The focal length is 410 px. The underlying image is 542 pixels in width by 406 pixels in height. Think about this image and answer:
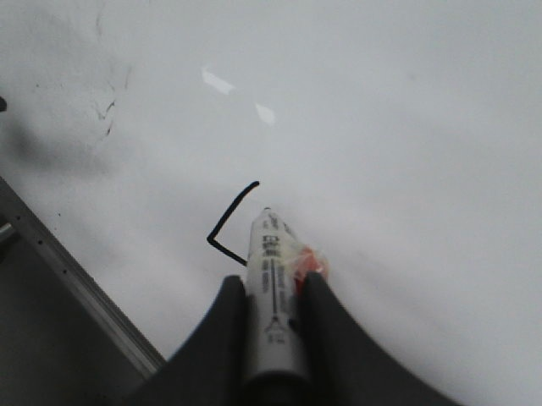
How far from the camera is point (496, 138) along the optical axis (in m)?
0.160

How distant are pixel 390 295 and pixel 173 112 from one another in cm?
15.3

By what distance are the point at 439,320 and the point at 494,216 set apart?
0.049m

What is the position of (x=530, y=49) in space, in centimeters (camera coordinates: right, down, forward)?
(9.4, -5.3, 15.3)

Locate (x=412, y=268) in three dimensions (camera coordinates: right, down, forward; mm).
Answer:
(59, 32, 179)

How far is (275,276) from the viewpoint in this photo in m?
0.100

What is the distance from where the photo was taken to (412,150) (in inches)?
6.89

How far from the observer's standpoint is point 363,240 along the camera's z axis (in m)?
0.188

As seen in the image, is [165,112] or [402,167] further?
[165,112]

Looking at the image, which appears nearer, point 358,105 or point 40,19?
point 358,105

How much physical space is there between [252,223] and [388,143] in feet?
0.254

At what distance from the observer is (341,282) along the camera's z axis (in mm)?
195

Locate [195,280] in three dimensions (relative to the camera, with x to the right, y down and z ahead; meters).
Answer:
(-0.045, 0.049, 0.238)

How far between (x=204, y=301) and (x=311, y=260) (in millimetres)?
124

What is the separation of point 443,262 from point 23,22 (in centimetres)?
32.1

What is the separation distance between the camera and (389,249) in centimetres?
18.3

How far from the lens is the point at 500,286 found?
0.535ft

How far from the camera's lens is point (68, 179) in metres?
0.287

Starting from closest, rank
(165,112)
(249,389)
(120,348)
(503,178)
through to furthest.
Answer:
(249,389), (503,178), (165,112), (120,348)

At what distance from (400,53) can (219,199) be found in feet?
0.378

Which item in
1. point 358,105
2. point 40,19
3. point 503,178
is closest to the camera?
point 503,178

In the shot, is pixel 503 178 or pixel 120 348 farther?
pixel 120 348

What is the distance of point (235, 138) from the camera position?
8.60 inches
